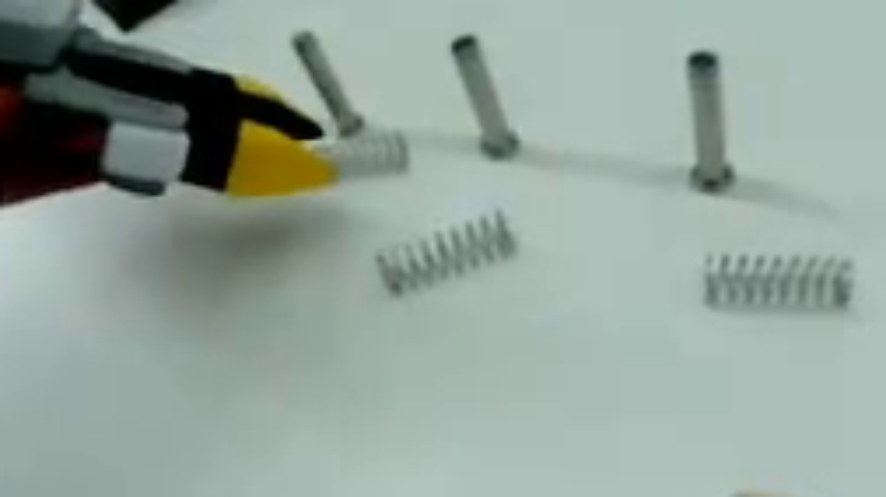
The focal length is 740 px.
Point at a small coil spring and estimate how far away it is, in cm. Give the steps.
Location: (485, 243)
Edges: (384, 276), (509, 231)
Size in the image = √((509 − 384)² + (276 − 231)²) = 133 px
True size ≈ 5.1 cm
Distance = focal length × true size ÷ size in the image = 740 × 5.1 ÷ 133 = 28.4 cm
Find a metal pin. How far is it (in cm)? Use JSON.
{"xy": [499, 141], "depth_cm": 30.8}
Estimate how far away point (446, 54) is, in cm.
38.3
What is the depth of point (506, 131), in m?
0.307
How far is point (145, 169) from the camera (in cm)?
26.8
